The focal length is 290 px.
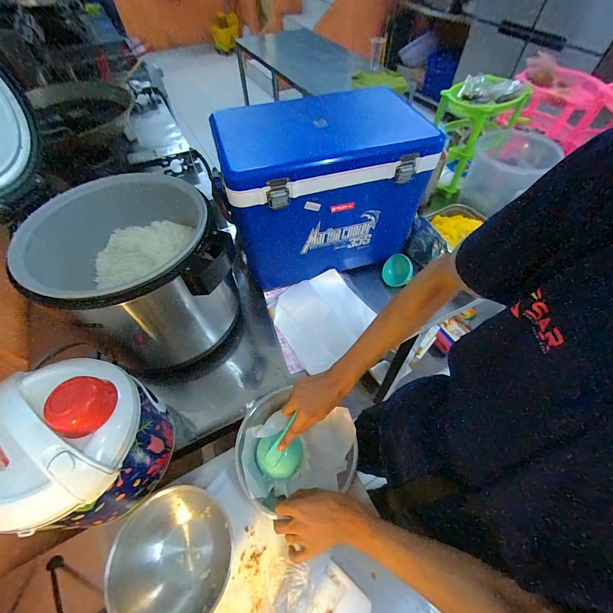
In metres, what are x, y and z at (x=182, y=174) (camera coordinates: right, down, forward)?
(-0.566, -0.603, 1.332)

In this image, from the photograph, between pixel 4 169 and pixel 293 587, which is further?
pixel 4 169

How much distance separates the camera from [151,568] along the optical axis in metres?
0.479

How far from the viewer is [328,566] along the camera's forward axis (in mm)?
516

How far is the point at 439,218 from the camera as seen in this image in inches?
37.68

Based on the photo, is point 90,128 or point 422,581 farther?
point 90,128

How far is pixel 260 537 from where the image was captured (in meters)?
0.539

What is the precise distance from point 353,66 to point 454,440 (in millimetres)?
2285

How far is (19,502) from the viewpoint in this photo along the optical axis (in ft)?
1.285

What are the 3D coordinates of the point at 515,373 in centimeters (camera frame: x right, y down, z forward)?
(30.3, 9.7, 41.6)

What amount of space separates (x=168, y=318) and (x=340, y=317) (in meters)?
0.464

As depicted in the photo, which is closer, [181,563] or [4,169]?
[181,563]

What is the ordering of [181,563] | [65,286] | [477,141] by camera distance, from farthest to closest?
1. [477,141]
2. [65,286]
3. [181,563]

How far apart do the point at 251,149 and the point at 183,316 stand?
496 mm

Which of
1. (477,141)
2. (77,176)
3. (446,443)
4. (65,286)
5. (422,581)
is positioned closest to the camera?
(422,581)

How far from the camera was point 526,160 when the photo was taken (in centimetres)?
102.1

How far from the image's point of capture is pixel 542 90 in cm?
96.3

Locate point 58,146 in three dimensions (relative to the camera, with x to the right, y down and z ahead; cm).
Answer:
(-86.2, -55.8, 102.1)

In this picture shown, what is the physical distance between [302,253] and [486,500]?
24.78 inches

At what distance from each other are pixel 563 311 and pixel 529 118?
1.038 metres

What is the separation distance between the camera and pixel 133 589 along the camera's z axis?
17.59 inches

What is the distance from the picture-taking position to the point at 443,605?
33.6 centimetres

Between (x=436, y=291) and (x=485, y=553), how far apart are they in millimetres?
353
